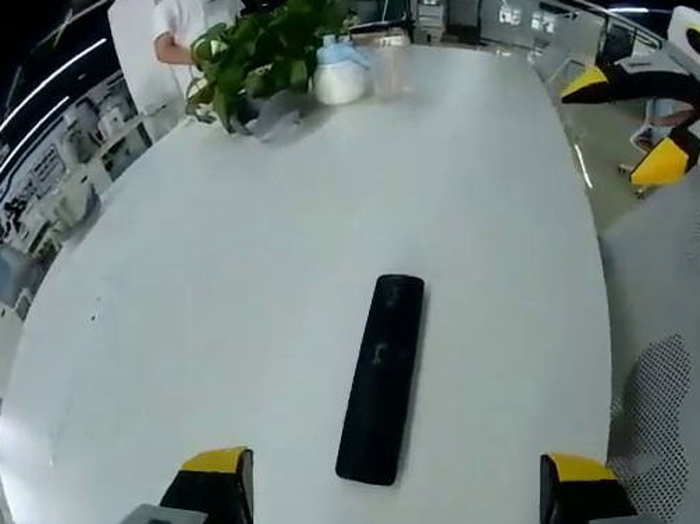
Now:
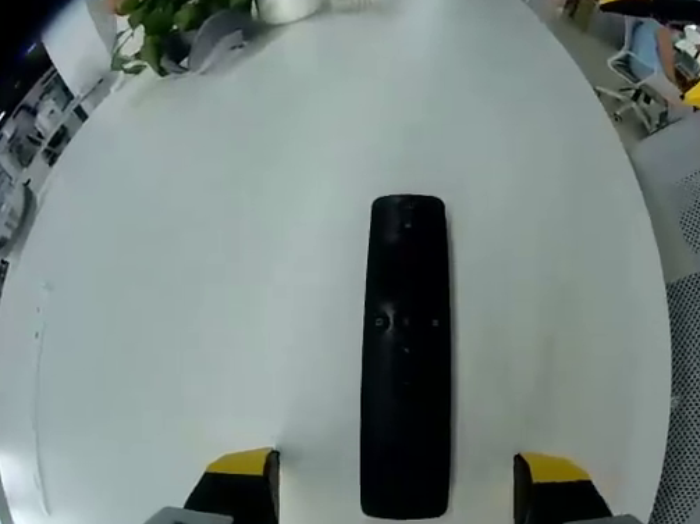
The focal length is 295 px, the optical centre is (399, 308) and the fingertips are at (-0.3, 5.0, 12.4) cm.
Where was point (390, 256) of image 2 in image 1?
[384, 316]
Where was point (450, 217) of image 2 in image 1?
[428, 292]
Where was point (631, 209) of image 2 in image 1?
[587, 285]
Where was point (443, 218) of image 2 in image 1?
[421, 294]
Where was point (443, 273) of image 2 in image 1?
[415, 325]
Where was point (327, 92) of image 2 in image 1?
[359, 180]
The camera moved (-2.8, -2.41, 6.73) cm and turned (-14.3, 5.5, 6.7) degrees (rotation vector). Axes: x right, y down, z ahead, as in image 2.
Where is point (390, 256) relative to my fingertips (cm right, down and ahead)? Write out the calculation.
In image 1: (384, 316)
Lens distortion: small
With the camera's turn undone = (384, 316) rotated by (14.3, -5.5, -6.7) degrees = (351, 245)
Shift in x = 351 - 390 = -39 px
Pixels from centre = 351 - 399 = -48 px
Depth = (focal length × move right - pixels from centre × move ahead) / shift = (295 × (-2.8) - (-48) × 6.73) / (-39) = (-826 - (-323.04)) / (-39) = -502.96 / (-39) = 12.9 cm
Right of the camera = (x - centre x) × depth / focal length = (390 - 399) × 12.9 / 295 = -0.4 cm
Down from the camera = (y - centre y) × depth / focal length = (256 - 308) × 12.9 / 295 = -2.3 cm
Offset = (right, down, depth) - fingertips = (-0.4, -2.3, 12.9) - (-0.3, 5.0, 12.4) = (-0.1, -7.3, 0.5) cm
Between the fingers? no
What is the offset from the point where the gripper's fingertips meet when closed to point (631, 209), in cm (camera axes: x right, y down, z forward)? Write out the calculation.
In image 1: (587, 285)
Lens distortion: too large to triangulate
Depth ≈ 16.0 cm
Right of the camera ≈ 17.3 cm
Down from the camera ≈ -7.5 cm
Offset = (right, down, depth) - fingertips = (17.3, -7.5, 16.0) - (-0.3, 5.0, 12.4) = (17.6, -12.5, 3.6) cm
Between the fingers? no
